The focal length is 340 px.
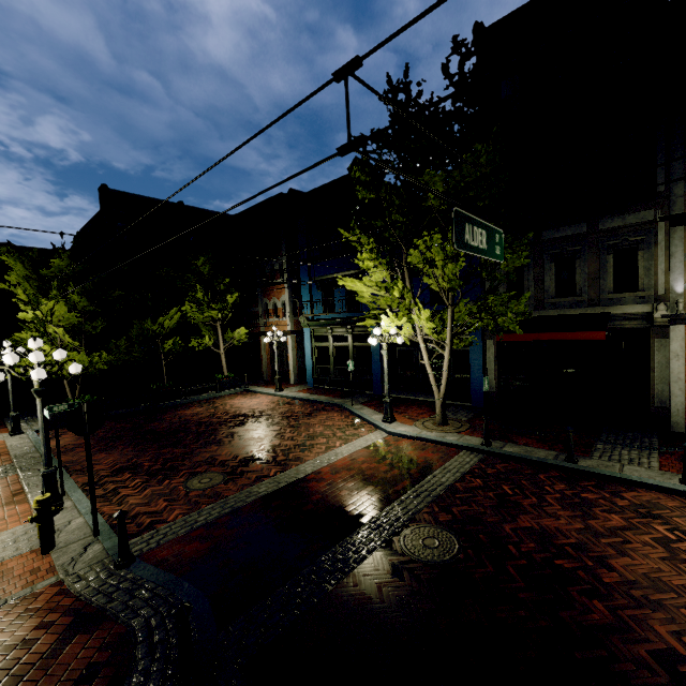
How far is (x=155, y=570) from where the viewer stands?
5328 millimetres

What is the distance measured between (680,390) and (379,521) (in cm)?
982

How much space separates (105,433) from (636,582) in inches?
628

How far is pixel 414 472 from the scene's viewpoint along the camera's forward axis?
852cm

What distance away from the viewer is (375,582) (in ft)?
16.4

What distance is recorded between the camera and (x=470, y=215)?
4215 mm

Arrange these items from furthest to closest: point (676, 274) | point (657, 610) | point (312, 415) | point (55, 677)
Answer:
1. point (312, 415)
2. point (676, 274)
3. point (657, 610)
4. point (55, 677)

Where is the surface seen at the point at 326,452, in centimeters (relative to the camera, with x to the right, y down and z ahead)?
(-49, 325, 1016)

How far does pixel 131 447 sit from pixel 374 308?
32.8 feet

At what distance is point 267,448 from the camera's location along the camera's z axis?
10789mm

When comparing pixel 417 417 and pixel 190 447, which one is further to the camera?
pixel 417 417

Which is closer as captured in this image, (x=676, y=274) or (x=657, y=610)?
(x=657, y=610)

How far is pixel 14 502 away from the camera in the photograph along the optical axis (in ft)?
25.9

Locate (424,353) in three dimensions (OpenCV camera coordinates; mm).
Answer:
(2809, 349, 11750)

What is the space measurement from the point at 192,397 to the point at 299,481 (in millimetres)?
13165

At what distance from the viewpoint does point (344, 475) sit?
28.1 feet

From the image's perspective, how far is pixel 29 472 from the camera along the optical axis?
9555 millimetres

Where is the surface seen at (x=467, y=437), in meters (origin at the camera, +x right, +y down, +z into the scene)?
(3.77, 2.86, 10.34)

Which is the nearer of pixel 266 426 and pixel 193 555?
pixel 193 555

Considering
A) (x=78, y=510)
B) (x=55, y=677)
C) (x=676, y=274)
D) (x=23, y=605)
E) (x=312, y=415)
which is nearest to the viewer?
(x=55, y=677)

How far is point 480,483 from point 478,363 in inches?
266

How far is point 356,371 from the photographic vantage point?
1842cm

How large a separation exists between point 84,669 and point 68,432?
12.9 m
